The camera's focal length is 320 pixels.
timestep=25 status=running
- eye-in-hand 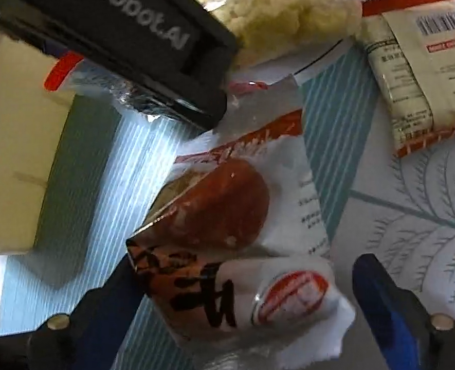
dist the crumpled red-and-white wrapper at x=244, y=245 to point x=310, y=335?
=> Roughly 0.034 meters.
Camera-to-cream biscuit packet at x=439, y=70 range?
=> Roughly 0.102 meters.
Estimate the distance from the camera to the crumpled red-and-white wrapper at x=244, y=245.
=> Roughly 0.093 meters.
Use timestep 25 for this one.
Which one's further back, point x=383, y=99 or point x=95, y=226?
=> Point x=95, y=226.
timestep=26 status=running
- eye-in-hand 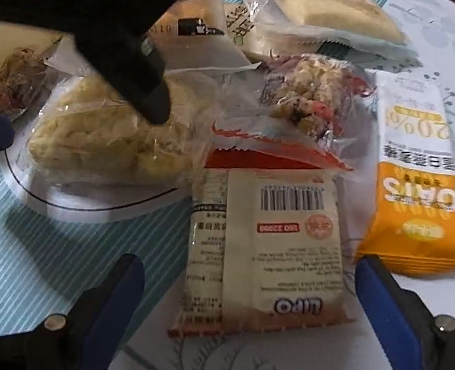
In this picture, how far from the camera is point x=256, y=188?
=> Roughly 0.133 meters.
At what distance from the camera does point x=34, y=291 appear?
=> Roughly 0.129 meters.
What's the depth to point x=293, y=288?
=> Roughly 0.110 meters.
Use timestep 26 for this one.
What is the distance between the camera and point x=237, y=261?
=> Roughly 0.118 meters.
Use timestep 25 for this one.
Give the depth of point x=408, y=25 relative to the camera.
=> Roughly 0.111 meters.
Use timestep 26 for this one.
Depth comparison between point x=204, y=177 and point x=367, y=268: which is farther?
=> Point x=204, y=177.
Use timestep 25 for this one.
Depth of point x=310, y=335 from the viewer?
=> Roughly 0.082 meters.
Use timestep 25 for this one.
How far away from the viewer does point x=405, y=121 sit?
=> Roughly 0.108 meters.
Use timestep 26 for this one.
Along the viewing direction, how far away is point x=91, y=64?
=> Roughly 0.087 meters.
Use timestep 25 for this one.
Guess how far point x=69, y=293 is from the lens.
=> Roughly 0.170 meters.
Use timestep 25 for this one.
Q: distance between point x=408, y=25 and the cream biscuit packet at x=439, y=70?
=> Roughly 0.027 meters.
